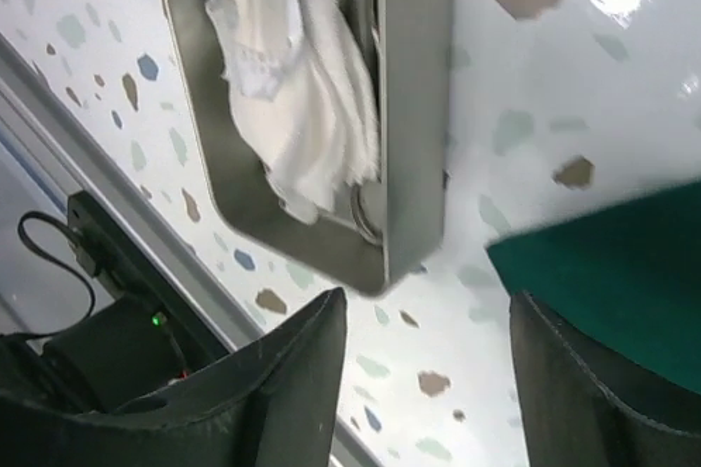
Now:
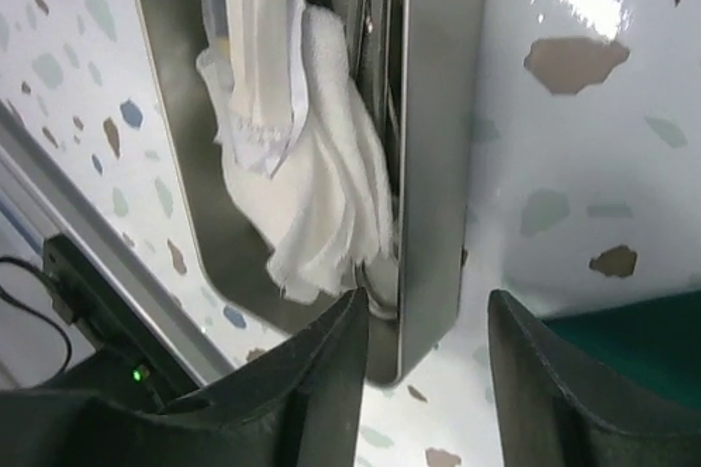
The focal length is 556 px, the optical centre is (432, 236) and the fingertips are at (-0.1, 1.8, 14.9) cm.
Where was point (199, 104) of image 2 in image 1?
[209, 49]
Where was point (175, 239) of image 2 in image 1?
[189, 187]
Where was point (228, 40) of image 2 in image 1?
out of view
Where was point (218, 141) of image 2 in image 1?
[226, 78]
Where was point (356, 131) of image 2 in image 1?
[345, 58]
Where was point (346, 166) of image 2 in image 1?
[337, 90]
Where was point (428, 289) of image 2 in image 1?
[413, 214]
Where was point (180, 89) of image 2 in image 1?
[192, 30]
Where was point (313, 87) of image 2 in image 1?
[306, 19]
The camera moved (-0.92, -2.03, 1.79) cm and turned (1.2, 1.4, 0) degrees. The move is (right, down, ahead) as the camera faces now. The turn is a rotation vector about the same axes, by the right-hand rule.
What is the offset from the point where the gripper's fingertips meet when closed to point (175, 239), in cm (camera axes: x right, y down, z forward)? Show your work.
Same point in image 1: (189, 187)
Lens distortion: small
With the camera's turn undone = (189, 187) rotated by (-1.2, -1.4, 0) degrees = (173, 198)
Shift in y = 198 − 239 = -41 px
Pixels from centre = 198 − 236 = -38 px
Depth = (focal length × move down − pixels from centre × move ahead) ÷ shift = (556 × (-2.03) − (-38) × 1.79) ÷ (-41) = (-1128.68 − (-68.02)) ÷ (-41) = -1060.66 ÷ (-41) = 25.9 cm
Right of the camera = (x − centre x) × depth ÷ focal length = (175 − 432) × 25.9 ÷ 556 = -12.0 cm
Down from the camera = (y − centre y) × depth ÷ focal length = (239 − 236) × 25.9 ÷ 556 = 0.1 cm
Offset = (right, down, depth) − fingertips = (-12.0, 0.1, 25.9) − (-0.1, 1.8, 14.9) = (-11.9, -1.7, 11.0) cm
Would the fingertips close on that exact spot? no
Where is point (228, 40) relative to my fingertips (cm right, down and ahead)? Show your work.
Same point in image 1: out of view, so can't triangulate
Estimated depth ≈ 13.9 cm
Right of the camera = (x − centre x) × depth ÷ focal length = (228 − 432) × 13.9 ÷ 556 = -5.1 cm
Down from the camera = (y − centre y) × depth ÷ focal length = (40 − 236) × 13.9 ÷ 556 = -4.9 cm
Offset = (right, down, depth) − fingertips = (-5.1, -4.9, 13.9) − (-0.1, 1.8, 14.9) = (-5.0, -6.7, -1.0) cm
Would the fingertips close on that exact spot? no
